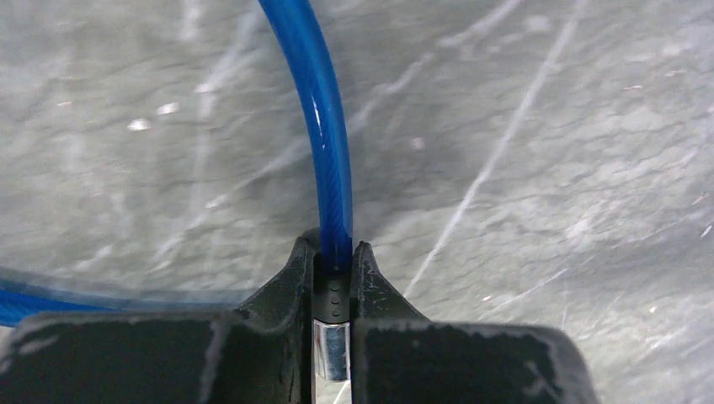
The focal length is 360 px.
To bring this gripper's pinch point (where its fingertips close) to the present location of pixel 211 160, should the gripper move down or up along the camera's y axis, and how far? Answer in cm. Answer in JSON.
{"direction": "up", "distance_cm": 3.2}

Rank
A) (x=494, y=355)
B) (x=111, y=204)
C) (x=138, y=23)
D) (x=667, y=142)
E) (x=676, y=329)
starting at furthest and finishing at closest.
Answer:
(x=676, y=329) → (x=667, y=142) → (x=111, y=204) → (x=138, y=23) → (x=494, y=355)

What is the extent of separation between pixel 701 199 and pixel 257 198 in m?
0.220

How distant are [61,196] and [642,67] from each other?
0.698 ft

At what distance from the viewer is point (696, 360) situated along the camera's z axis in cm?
30.3

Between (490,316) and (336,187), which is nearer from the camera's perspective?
(336,187)

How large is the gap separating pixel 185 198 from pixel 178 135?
0.024 meters

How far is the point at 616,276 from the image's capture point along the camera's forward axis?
21.0cm

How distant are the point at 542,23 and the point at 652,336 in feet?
0.863

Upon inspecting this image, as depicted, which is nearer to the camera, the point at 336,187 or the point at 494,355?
the point at 494,355

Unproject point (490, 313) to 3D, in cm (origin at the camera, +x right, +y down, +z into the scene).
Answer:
(7.7, 6.2, 20.7)

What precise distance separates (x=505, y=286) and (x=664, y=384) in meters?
0.258

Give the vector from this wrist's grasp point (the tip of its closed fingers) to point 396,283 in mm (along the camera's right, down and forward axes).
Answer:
(26, 21, 28)

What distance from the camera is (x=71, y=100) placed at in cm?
10.5

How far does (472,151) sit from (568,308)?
0.143 m

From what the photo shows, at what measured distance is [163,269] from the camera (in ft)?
0.482

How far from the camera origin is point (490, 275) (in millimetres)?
187

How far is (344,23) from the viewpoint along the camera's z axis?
0.107 metres

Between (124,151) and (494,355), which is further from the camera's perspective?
(124,151)

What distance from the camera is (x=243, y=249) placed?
0.148 m

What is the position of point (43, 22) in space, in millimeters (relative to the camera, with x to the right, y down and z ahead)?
(-82, -47, 94)

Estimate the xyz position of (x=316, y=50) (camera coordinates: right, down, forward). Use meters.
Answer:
(-0.011, -0.042, 0.098)

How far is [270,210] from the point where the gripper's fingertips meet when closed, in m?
0.032

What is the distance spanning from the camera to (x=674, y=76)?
13.9 cm

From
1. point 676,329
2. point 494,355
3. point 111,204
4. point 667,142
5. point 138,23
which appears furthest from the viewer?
point 676,329

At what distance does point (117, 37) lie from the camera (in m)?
0.099

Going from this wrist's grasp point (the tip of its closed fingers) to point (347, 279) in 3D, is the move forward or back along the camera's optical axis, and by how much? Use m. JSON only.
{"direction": "back", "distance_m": 0.050}
